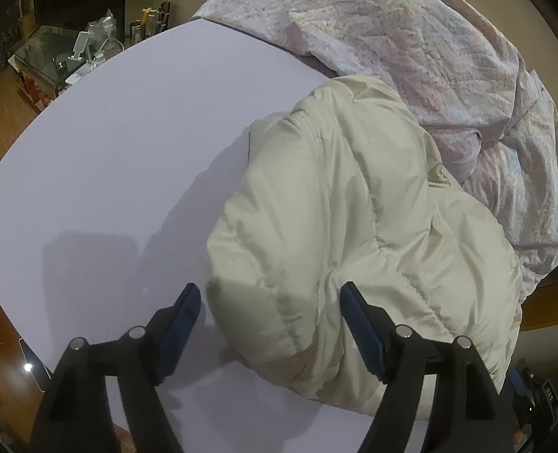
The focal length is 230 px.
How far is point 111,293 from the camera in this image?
4.93 inches

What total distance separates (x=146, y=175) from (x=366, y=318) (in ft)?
0.587

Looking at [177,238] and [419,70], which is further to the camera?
[419,70]

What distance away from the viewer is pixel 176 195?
0.542 ft

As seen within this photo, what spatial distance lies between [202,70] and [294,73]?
0.419 ft

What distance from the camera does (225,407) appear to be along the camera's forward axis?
128mm

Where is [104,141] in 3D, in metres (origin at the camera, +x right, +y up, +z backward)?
(-0.153, 0.076, -0.150)

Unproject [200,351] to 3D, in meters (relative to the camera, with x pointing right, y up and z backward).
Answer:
(-0.054, -0.088, -0.136)

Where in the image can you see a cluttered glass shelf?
[59,57]

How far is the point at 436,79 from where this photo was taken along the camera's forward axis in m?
0.240

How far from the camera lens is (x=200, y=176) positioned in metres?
0.176

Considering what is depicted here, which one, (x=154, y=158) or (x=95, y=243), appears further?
(x=154, y=158)

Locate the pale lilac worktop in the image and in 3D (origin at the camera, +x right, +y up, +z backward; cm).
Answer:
(124, 152), at (-13.1, 6.3, -15.6)

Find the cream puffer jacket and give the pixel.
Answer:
(350, 227)

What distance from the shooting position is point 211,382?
0.132 meters

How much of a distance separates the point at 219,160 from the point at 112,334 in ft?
0.540

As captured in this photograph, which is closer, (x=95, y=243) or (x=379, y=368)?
(x=379, y=368)

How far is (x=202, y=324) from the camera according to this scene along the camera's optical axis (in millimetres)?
143

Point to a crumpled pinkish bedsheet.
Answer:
(440, 60)

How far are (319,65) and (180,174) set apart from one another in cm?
28.5

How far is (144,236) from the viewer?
5.77 inches
